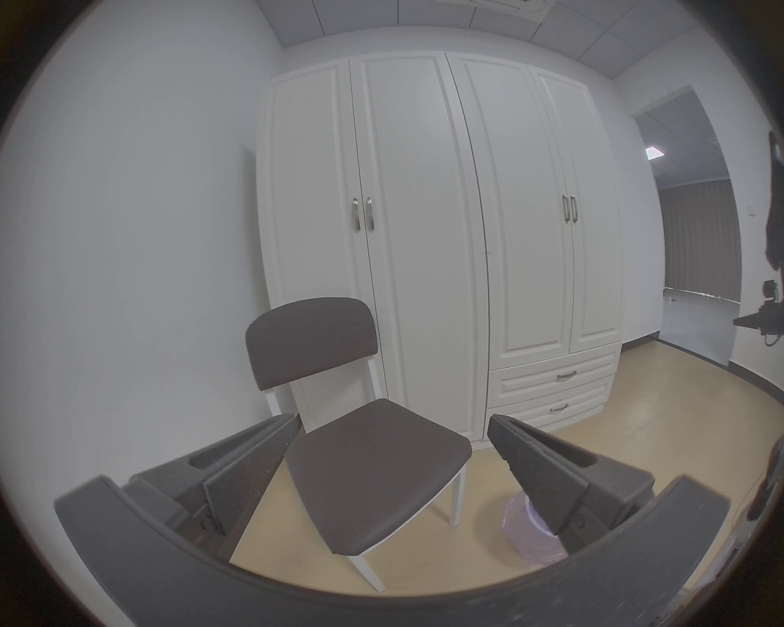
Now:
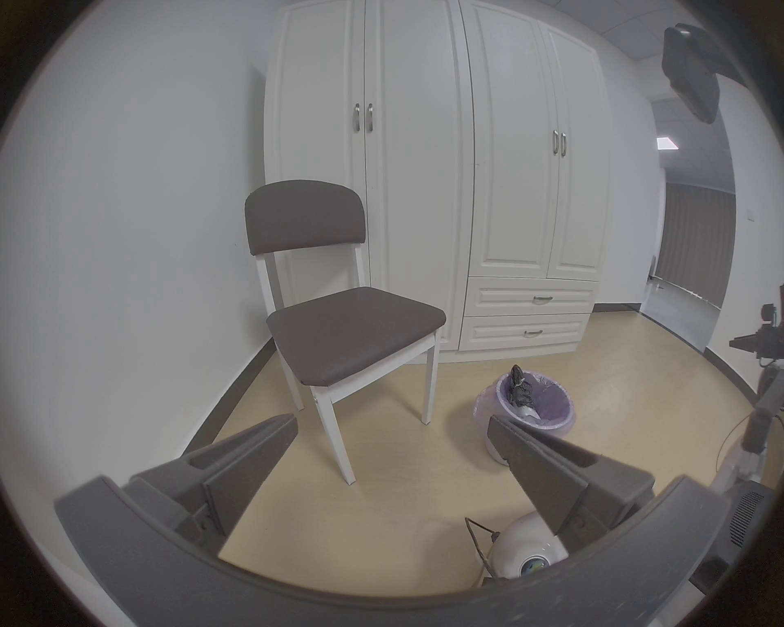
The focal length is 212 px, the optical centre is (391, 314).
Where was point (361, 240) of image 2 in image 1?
[374, 352]
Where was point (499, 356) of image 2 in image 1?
hidden
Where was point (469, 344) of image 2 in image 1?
hidden
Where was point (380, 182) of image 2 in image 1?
[388, 286]
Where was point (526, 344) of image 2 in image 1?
[552, 420]
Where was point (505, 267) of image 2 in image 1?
[526, 354]
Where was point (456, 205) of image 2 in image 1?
[471, 301]
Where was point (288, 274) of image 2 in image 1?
[300, 382]
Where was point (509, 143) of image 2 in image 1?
[520, 222]
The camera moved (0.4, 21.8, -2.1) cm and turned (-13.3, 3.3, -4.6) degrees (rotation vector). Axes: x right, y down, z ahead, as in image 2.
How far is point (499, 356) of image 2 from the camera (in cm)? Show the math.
In image 1: hidden, so can't triangulate
Depth ≈ 102.3 cm
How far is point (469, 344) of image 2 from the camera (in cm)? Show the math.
In image 1: hidden, so can't triangulate
Depth ≈ 97.7 cm
